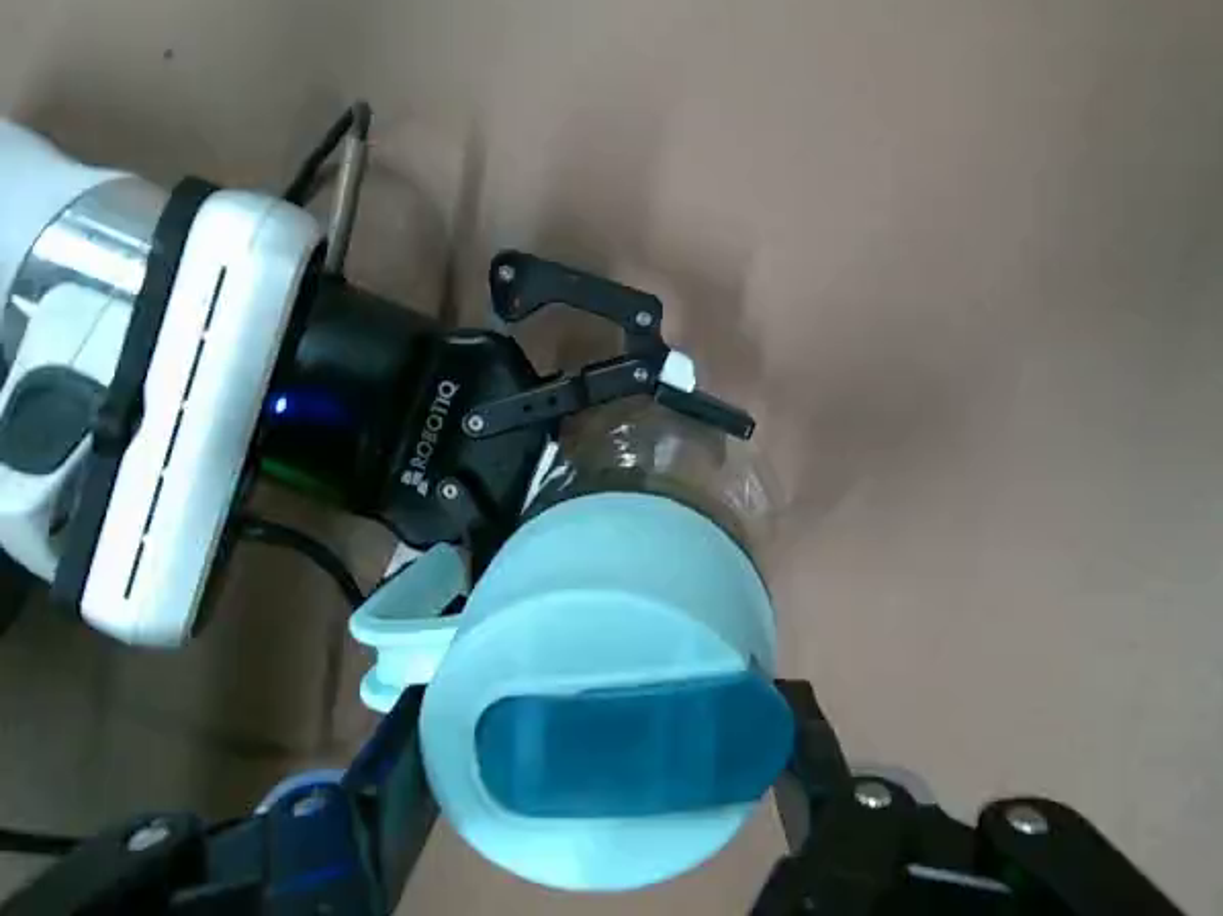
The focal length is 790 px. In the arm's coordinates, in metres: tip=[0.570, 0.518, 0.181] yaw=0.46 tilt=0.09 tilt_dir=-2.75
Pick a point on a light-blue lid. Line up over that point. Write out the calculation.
Light-blue lid: at (610, 720)
Spot straight below the gripper: (613, 706)
Error right in the image ≈ 0.004 m
Error up in the image ≈ 0.013 m
Image right, in the arm's axes = (cos(yaw), sin(yaw)) = (cos(0.46), sin(0.46)) = (0.896, 0.444)
Image up, in the arm's axes = (-sin(yaw), cos(yaw)) = (-0.444, 0.896)
Move = error right × image right + error up × image up = 0.004 × (0.896, 0.444) + 0.013 × (-0.444, 0.896) = (-0.002, 0.013) m
New position = tip + move = (0.570, 0.518) + (-0.002, 0.013) = (0.568, 0.531) m
Length of the move = √((-0.002)² + 0.013²) = 0.013 m
Lined up to begin with (within 0.02 m)? 0.013 < 0.02, so yes
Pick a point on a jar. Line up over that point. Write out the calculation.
Jar: at (686, 456)
Spot straight below the gripper: (613, 706)
Error right in the image ≈ 0.008 m
Error up in the image ≈ 0.035 m
Image right, in the arm's axes = (cos(yaw), sin(yaw)) = (cos(0.46), sin(0.46)) = (0.896, 0.444)
Image up, in the arm's axes = (-sin(yaw), cos(yaw)) = (-0.444, 0.896)
Move = error right × image right + error up × image up = 0.008 × (0.896, 0.444) + 0.035 × (-0.444, 0.896) = (-0.008, 0.035) m
New position = tip + move = (0.570, 0.518) + (-0.008, 0.035) = (0.562, 0.553) m
Length of the move = √((-0.008)² + 0.035²) = 0.036 m
Lined up to begin with (within 0.02 m)? 0.036 ≥ 0.02, so no
